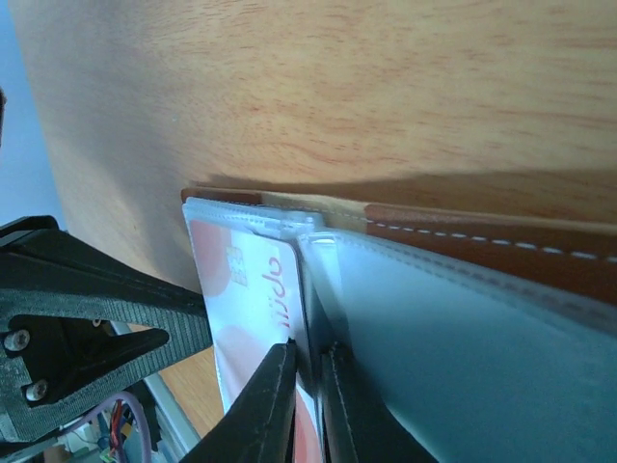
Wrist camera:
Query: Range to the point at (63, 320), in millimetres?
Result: About 146 mm from the camera.
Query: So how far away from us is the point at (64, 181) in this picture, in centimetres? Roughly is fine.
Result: The depth is 44 cm.
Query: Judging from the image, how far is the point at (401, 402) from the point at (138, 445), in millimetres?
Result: My estimate is 353 mm.
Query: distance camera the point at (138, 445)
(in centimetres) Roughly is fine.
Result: It's 34 cm away.
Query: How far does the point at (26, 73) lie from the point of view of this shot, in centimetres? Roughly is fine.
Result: Approximately 46 cm.
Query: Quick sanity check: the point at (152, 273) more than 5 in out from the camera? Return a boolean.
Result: True
